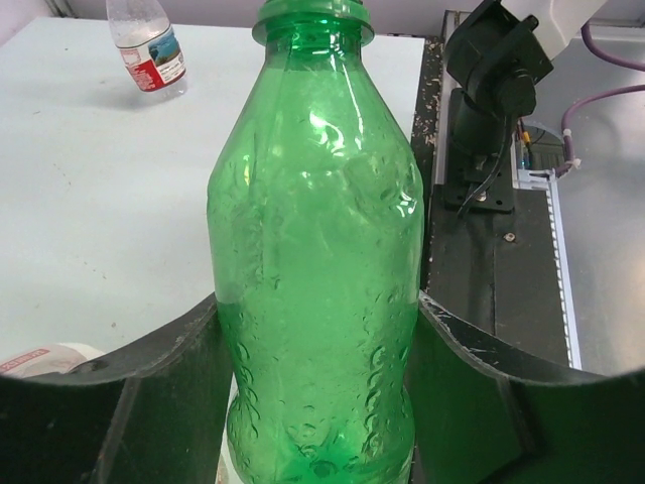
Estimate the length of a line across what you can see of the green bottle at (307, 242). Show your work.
True size ≈ 5.8 cm
Edge pixels: (211, 242), (421, 242)
Size in pixels = 421 - 211 = 210 px
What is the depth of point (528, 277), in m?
0.367
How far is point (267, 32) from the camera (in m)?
0.102
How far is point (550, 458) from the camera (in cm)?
5.6
